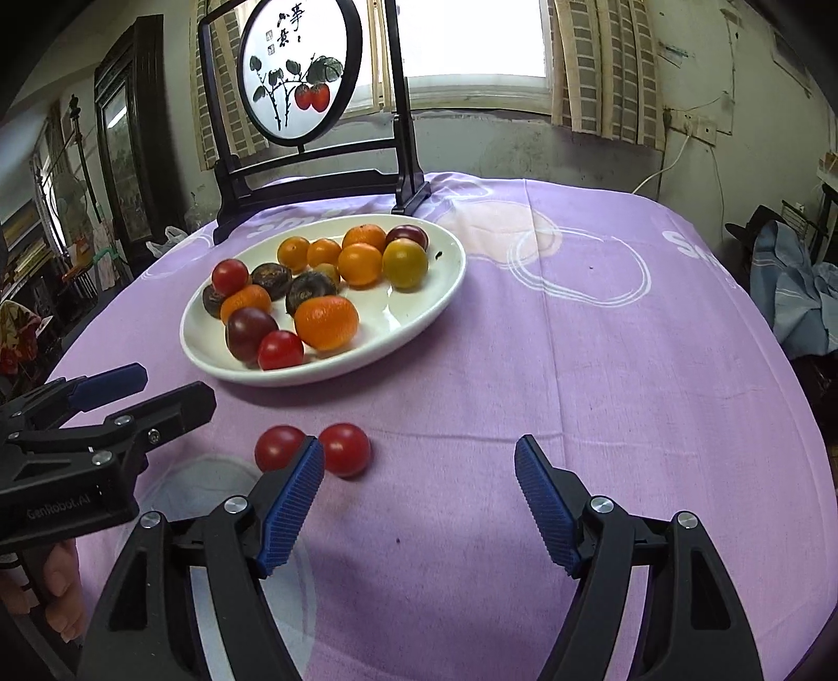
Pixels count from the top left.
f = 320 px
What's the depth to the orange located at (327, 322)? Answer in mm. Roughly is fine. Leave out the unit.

193

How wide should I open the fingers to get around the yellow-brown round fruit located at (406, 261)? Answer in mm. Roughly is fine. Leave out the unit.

37

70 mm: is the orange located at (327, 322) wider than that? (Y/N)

N

